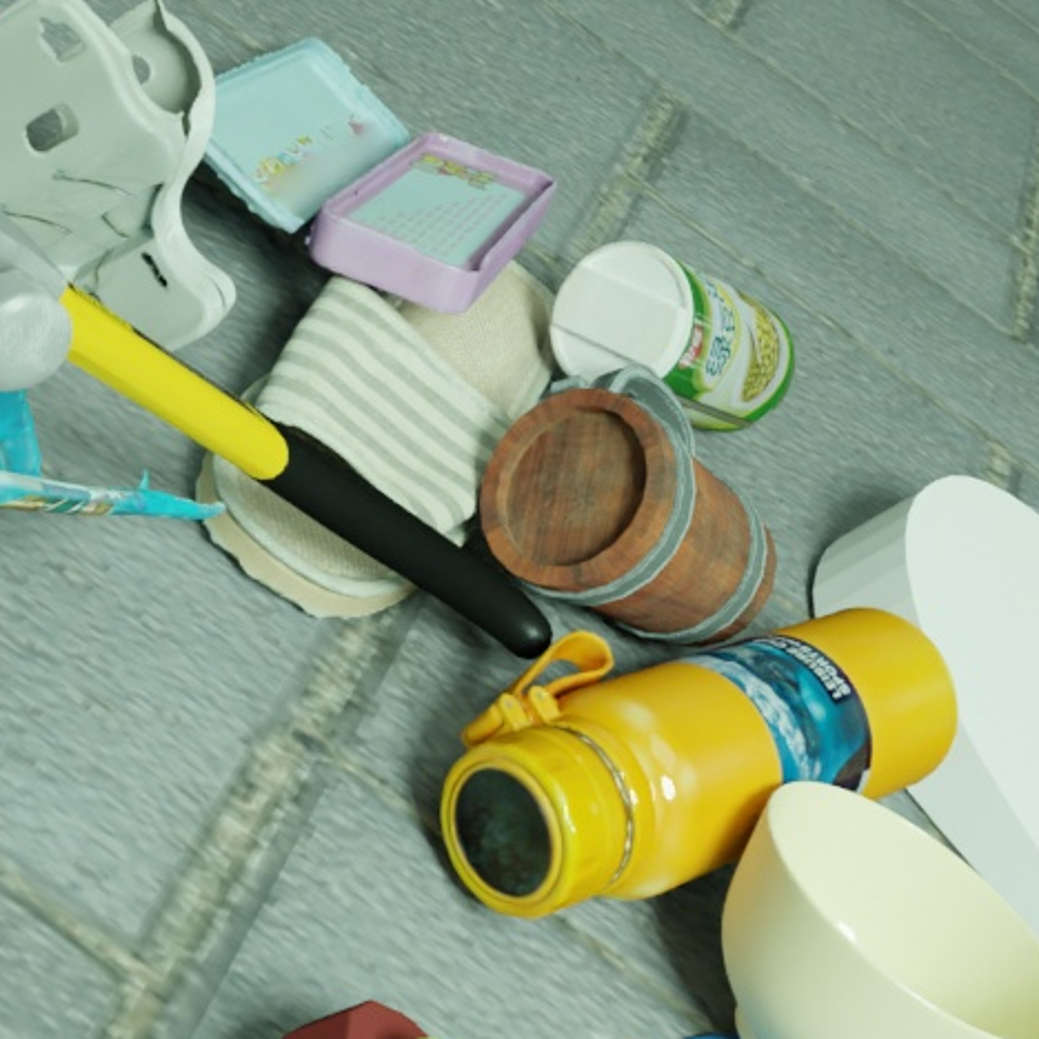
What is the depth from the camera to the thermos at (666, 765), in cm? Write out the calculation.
Opposite edges: (438, 794), (956, 707)
True span parallel to the image plane ≈ 19.5 cm
Span in pixels = sqrt((956 - 438)^2 + (794 - 707)^2) = 525 px
Focal length ≈ 2040 px
Depth = focal length * true span / span in pixels = 2040 * 19.5 / 525 = 75.8 cm
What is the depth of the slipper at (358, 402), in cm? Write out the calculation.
Opposite edges: (517, 263), (303, 611)
True span parallel to the image plane ≈ 16.9 cm
Span in pixels = sqrt((517 - 303)^2 + (611 - 263)^2) = 409 px
Depth = focal length * true span / span in pixels = 2040 * 16.9 / 409 = 84.3 cm
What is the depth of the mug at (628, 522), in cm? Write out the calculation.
Opposite edges: (481, 528), (767, 530)
True span parallel to the image plane ≈ 11.4 cm
Span in pixels = sqrt((767 - 481)^2 + (530 - 528)^2) = 286 px
Depth = focal length * true span / span in pixels = 2040 * 11.4 / 286 = 81.3 cm
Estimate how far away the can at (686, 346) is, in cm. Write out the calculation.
Opposite edges: (555, 292), (789, 382)
True span parallel to the image plane ≈ 11.3 cm
Span in pixels = sqrt((789 - 555)^2 + (382 - 292)^2) = 251 px
Depth = focal length * true span / span in pixels = 2040 * 11.3 / 251 = 91.8 cm
